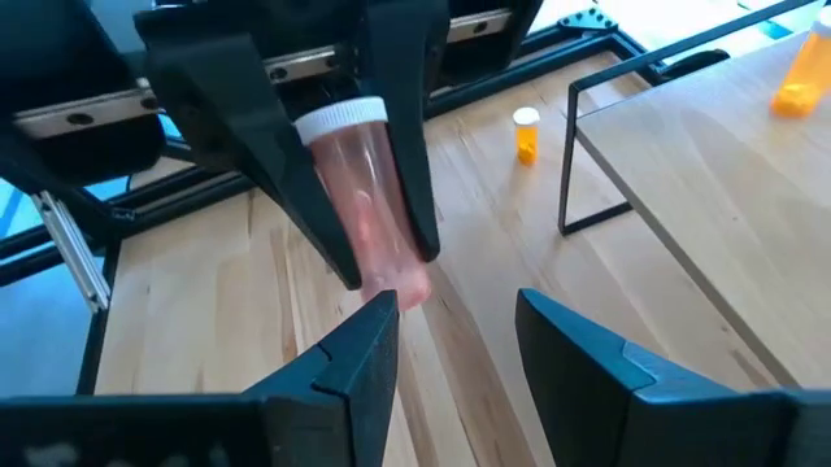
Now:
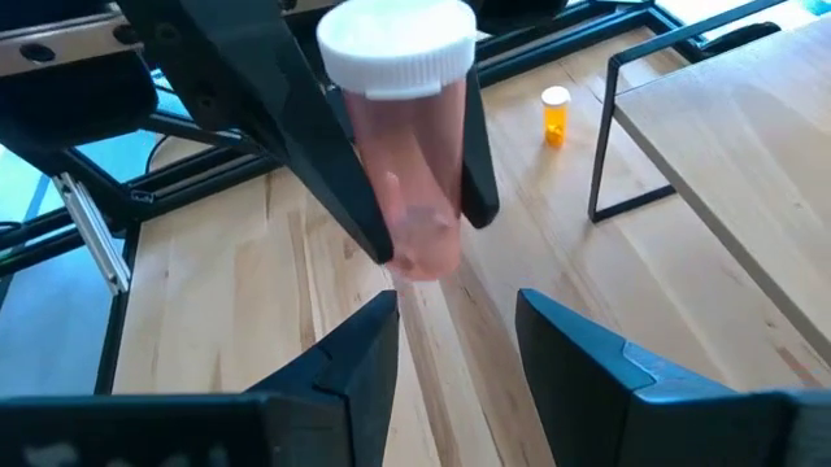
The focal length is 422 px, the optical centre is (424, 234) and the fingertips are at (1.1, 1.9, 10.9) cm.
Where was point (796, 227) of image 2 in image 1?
[733, 238]
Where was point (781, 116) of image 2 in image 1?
[721, 139]
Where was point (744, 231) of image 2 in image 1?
[690, 244]
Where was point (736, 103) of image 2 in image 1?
[684, 126]
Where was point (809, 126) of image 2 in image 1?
[746, 148]
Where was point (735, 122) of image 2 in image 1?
[683, 144]
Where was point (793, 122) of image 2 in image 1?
[732, 145]
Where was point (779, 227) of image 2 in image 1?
[721, 240]
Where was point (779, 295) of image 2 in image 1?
[720, 300]
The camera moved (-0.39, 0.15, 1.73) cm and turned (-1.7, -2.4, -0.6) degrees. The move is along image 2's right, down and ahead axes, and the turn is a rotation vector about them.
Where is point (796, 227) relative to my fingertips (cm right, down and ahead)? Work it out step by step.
In image 1: (733, 238)
Lens distortion: small
Without the rotation = (733, 238) rotated by (1.7, 2.4, 0.6) degrees = (761, 229)
Disparity in x = 761 - 796 = -35 px
Pixels from centre = 761 - 424 = 337 px
Depth = (focal length · move right - pixels from centre · move ahead) / disparity = (422 · (-0.39) - 337 · 1.73) / (-35) = (-164.58 - 583.01) / (-35) = -747.59 / (-35) = 21.4 cm
Right of the camera ≈ 19.1 cm
Down from the camera ≈ -0.3 cm
From the fingertips = (right, down, depth) - fingertips = (19.1, -0.3, 21.4) - (1.1, 1.9, 10.9) = (18.0, -2.2, 10.5) cm
Between the fingers? no
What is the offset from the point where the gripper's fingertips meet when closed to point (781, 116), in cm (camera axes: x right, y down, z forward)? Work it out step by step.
In image 1: (721, 139)
Lens distortion: small
Without the rotation = (721, 139) rotated by (1.7, 2.4, 0.6) degrees = (752, 126)
Disparity in x = 752 - 781 = -29 px
Pixels from centre = 752 - 424 = 328 px
Depth = (focal length · move right - pixels from centre · move ahead) / disparity = (422 · (-0.39) - 328 · 1.73) / (-29) = (-164.58 - 567.44) / (-29) = -732.02 / (-29) = 25.2 cm
Right of the camera ≈ 21.5 cm
Down from the camera ≈ -7.2 cm
From the fingertips = (right, down, depth) - fingertips = (21.5, -7.2, 25.2) - (1.1, 1.9, 10.9) = (20.4, -9.1, 14.3) cm
Between the fingers? no
